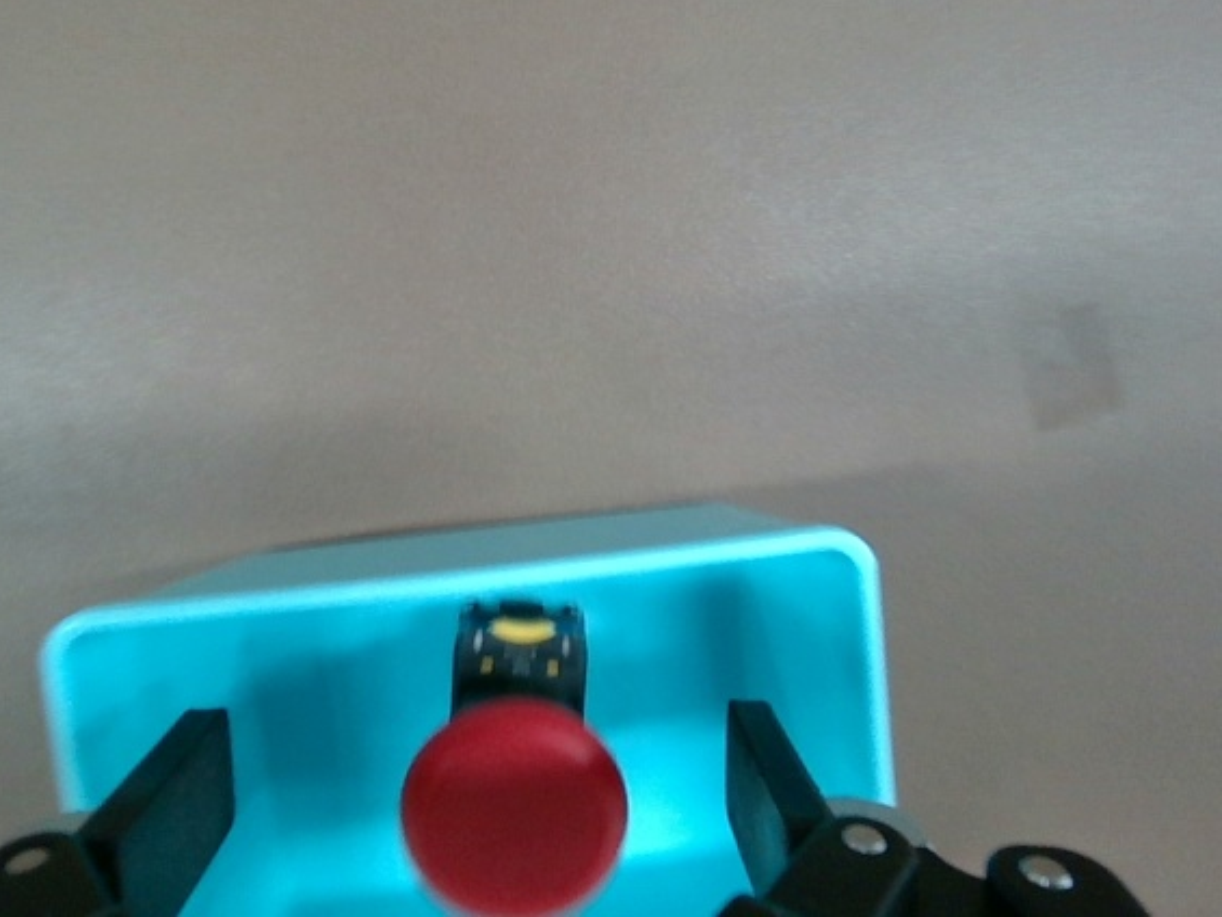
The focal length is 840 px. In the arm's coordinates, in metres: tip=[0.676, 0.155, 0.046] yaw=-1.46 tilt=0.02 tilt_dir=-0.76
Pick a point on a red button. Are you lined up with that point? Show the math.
Red button: pixel (513, 803)
Going straight down, the gripper lands at: (484, 724)
Offset right in the image ≈ 0.006 m
Offset up in the image ≈ 0.000 m
Image right, in the arm's axes = (cos(yaw), sin(yaw)) = (cos(-1.46), sin(-1.46)) = (0.111, -0.994)
Image up, in the arm's axes = (-sin(yaw), cos(yaw)) = (0.994, 0.111)
Move = offset right · image right + offset up · image up = 0.006 · (0.111, -0.994) + 0.000 · (0.994, 0.111) = (0.001, -0.006) m
Target = tip + move = (0.676, 0.155) + (0.001, -0.006) = (0.677, 0.149) m
Distance to move = √(0.001² + (-0.006)²) = 0.006 m
Lined up (within 0.02 m)? 0.006 < 0.02, so yes
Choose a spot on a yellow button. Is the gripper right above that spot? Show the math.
Yellow button: pixel (513, 630)
Going straight down, the gripper lands at: (484, 724)
Offset right in the image ≈ 0.006 m
Offset up in the image ≈ 0.020 m
Image right, in the arm's axes = (cos(yaw), sin(yaw)) = (cos(-1.46), sin(-1.46)) = (0.111, -0.994)
Image up, in the arm's axes = (-sin(yaw), cos(yaw)) = (0.994, 0.111)
Move = offset right · image right + offset up · image up = 0.006 · (0.111, -0.994) + 0.020 · (0.994, 0.111) = (0.021, -0.004) m
Target = tip + move = (0.676, 0.155) + (0.021, -0.004) = (0.697, 0.151) m
Distance to move = √(0.021² + (-0.004)²) = 0.021 m
Lined up (within 0.02 m)? 0.021 ≥ 0.02, so no
